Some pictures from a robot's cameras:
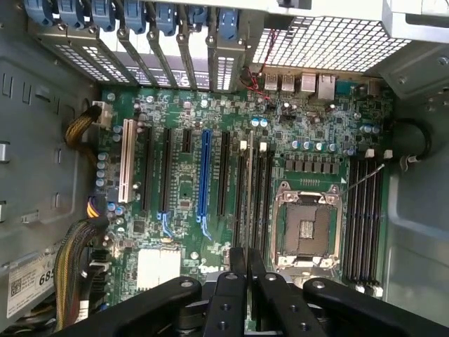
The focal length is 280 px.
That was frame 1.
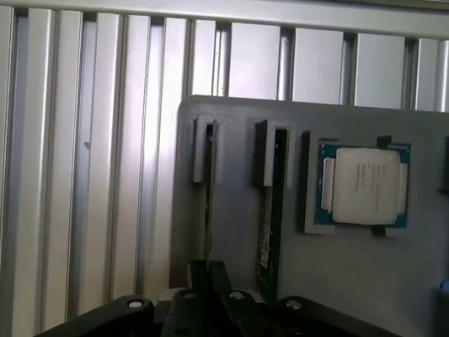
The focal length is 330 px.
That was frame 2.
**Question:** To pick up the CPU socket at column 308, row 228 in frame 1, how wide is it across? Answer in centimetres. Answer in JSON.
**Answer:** {"result_cm": 7.7}

